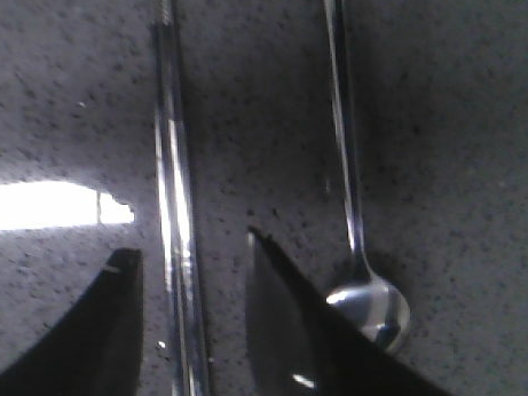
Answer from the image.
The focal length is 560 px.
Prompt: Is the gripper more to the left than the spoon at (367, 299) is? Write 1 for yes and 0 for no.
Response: 1

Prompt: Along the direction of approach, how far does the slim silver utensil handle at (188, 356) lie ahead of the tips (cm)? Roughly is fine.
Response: About 7 cm

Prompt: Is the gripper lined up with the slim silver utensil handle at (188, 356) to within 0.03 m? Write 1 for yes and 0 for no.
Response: 0

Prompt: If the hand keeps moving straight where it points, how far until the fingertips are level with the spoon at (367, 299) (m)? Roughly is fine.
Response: About 0.08 m

